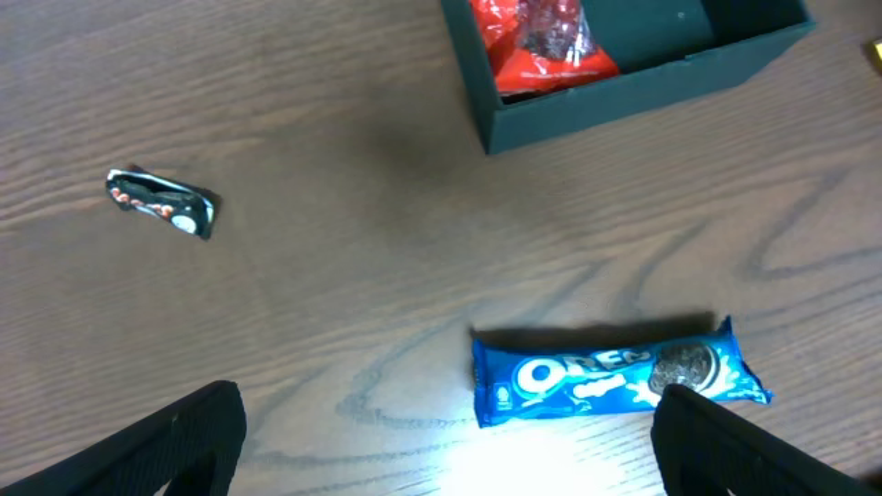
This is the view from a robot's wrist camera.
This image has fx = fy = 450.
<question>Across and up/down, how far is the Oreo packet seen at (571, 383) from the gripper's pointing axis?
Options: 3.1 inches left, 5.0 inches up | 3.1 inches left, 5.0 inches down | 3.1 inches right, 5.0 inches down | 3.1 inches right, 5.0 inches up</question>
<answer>3.1 inches right, 5.0 inches down</answer>
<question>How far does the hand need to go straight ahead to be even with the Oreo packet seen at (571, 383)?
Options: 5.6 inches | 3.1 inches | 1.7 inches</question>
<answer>5.6 inches</answer>
